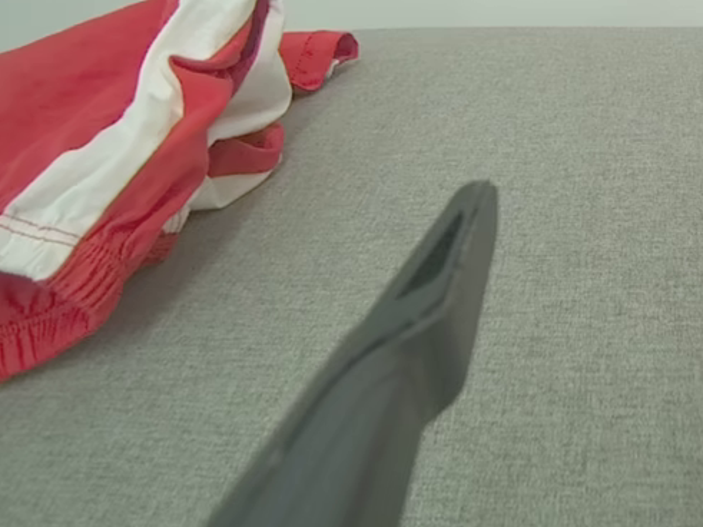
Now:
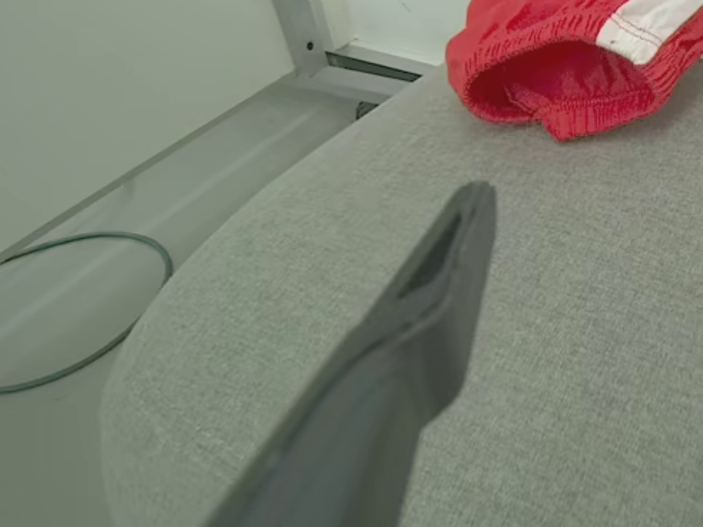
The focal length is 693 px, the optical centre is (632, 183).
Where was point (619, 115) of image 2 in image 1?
[55, 337]
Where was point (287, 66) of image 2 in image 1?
out of view
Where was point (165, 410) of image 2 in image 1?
out of view
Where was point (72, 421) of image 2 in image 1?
out of view
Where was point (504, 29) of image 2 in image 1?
out of view
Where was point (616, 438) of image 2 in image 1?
out of view
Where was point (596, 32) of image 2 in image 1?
out of view
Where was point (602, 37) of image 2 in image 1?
out of view
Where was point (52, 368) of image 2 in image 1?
out of view
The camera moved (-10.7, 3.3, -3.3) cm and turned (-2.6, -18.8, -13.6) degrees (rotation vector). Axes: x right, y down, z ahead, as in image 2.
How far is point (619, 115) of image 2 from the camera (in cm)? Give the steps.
In image 1: (55, 337)
Lens distortion: too large to triangulate
Depth ≈ 30.7 cm
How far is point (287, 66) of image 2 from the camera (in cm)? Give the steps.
In image 1: out of view, so can't triangulate
Depth ≈ 93.0 cm
